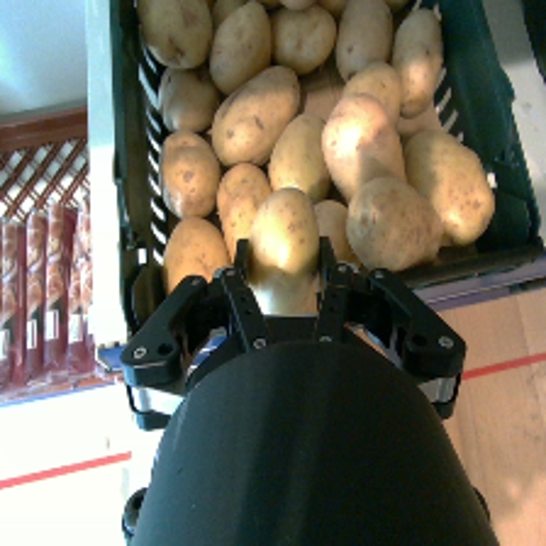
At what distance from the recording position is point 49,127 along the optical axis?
817 millimetres

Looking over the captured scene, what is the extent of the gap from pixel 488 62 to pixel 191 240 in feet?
1.042

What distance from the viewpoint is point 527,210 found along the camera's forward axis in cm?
29.3

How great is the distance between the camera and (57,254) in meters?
0.631

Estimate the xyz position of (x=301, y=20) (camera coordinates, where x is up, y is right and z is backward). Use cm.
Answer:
(22.2, 3.7, -39.2)

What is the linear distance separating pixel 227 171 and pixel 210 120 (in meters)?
0.074

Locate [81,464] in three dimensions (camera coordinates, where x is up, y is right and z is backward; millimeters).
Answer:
(-363, -469, -822)

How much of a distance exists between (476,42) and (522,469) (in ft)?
2.744

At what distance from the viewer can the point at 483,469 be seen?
81.3cm

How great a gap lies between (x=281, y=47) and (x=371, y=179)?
18.9 centimetres

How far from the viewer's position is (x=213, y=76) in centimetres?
39.7

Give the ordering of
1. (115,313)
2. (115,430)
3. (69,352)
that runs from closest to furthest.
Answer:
(115,313)
(69,352)
(115,430)

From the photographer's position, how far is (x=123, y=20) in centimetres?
34.2

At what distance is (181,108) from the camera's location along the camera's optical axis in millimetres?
396

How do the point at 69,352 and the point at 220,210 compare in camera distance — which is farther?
the point at 69,352

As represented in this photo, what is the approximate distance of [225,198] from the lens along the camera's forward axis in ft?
1.148

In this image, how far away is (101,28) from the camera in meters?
0.532

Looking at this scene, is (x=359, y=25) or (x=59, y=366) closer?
(x=359, y=25)

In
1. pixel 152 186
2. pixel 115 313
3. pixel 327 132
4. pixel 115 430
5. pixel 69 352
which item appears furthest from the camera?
pixel 115 430

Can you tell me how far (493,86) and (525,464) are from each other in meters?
0.818

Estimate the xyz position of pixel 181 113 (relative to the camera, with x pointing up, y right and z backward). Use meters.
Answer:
(0.141, -0.105, -0.397)

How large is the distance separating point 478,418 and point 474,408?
21 mm

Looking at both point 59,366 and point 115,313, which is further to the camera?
point 59,366
